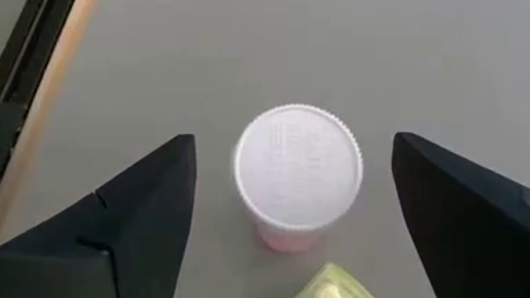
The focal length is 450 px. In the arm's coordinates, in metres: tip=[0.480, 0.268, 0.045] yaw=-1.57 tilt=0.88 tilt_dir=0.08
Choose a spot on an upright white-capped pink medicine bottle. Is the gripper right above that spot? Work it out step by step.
Upright white-capped pink medicine bottle: pixel (297, 174)
Going straight down, the gripper lands at: (302, 161)
Error right in the picture ≈ -0.001 m
Error up in the picture ≈ -0.009 m
Picture right, in the arm's axes = (cos(yaw), sin(yaw)) = (cos(-1.57), sin(-1.57)) = (0.001, -1.000)
Picture up, in the arm's axes = (-sin(yaw), cos(yaw)) = (1.000, 0.001)
Move = error right × picture right + error up × picture up = -0.001 × (0.001, -1.000) + (-0.009) × (1.000, 0.001) = (-0.009, 0.001) m
New position = tip + move = (0.480, 0.268) + (-0.009, 0.001) = (0.471, 0.269) m
Distance to move = √((-0.009)² + 0.001²) = 0.009 m
Lined up (within 0.02 m)? 0.009 < 0.02, so yes
